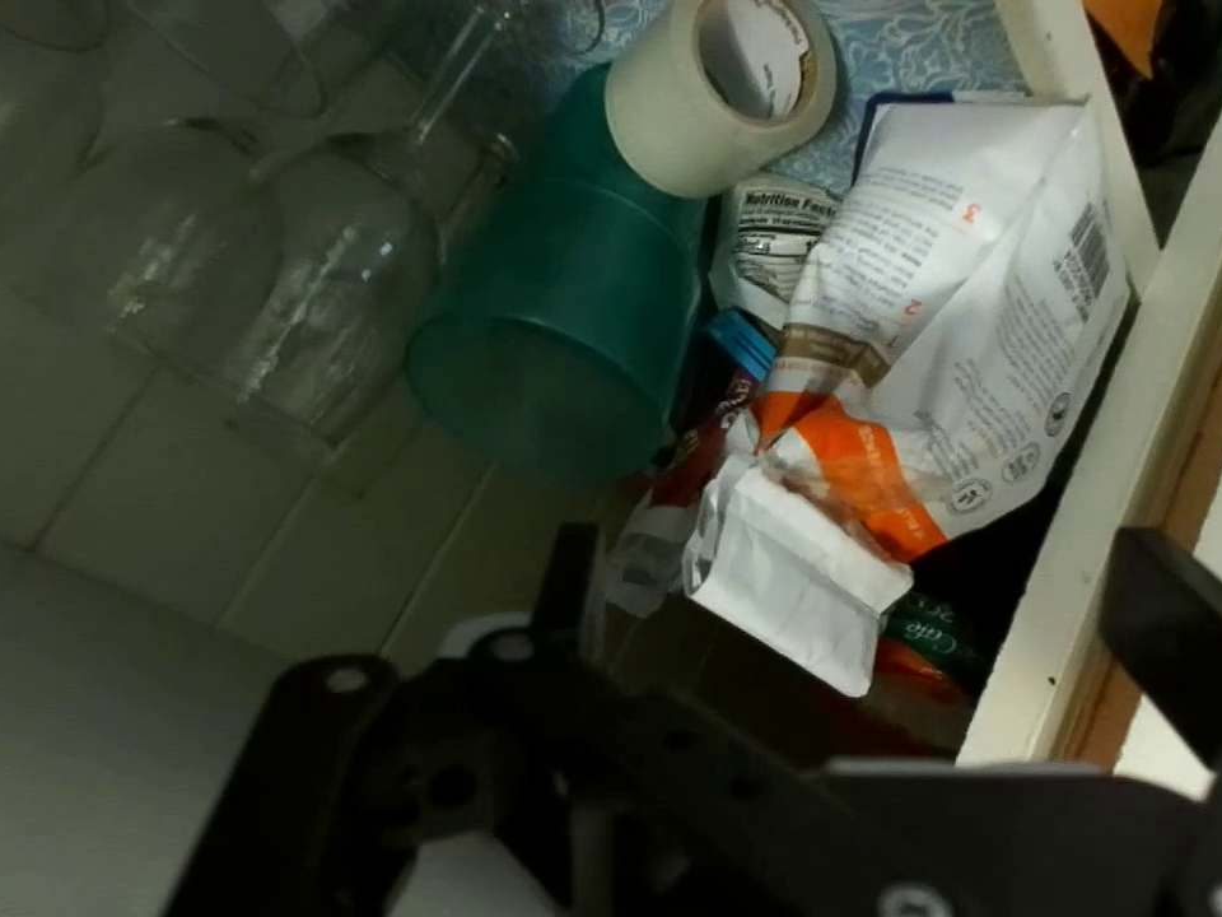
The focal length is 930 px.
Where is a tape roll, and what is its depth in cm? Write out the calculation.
Pixel: (721, 116)
Opposite edges: (606, 98), (834, 98)
Apparent size = 834 - 606 = 228 px
Real size ≈ 7.2 cm
Distance = focal length × real size / apparent size = 930 × 7.2 / 228 = 29.4 cm
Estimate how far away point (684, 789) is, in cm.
8.5
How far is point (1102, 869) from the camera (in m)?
0.083
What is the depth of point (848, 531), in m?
0.282
